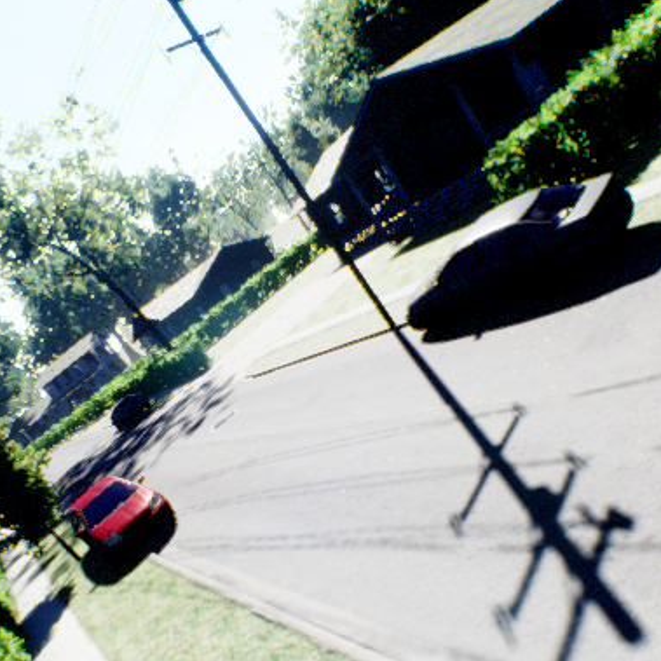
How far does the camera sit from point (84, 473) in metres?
30.8

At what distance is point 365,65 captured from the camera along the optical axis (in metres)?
60.3

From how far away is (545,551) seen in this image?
556 centimetres

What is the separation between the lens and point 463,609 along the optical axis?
5449 mm

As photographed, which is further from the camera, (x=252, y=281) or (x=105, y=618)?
(x=252, y=281)

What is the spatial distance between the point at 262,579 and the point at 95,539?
6.41 m

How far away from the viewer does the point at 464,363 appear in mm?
11005

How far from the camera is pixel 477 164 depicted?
28654 mm

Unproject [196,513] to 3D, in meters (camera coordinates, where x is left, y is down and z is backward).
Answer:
(3.26, 4.45, -12.71)

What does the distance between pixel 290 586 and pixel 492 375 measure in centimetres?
488

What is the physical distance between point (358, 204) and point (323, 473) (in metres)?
30.2

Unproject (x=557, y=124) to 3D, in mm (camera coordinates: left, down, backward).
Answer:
(-5673, -5097, -16190)

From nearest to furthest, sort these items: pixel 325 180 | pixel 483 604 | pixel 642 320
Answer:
1. pixel 483 604
2. pixel 642 320
3. pixel 325 180

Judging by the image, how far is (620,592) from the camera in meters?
4.71

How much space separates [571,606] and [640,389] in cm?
319

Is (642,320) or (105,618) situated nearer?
(642,320)

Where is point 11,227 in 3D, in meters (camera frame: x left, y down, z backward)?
(21.90, -6.90, -37.10)

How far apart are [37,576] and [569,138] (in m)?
20.7

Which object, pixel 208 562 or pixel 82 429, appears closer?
pixel 208 562

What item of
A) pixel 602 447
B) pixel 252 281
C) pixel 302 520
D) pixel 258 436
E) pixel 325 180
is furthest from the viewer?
pixel 252 281

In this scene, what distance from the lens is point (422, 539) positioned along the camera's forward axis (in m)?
6.83

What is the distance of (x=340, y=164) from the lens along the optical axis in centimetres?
3009

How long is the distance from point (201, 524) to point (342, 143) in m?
34.3
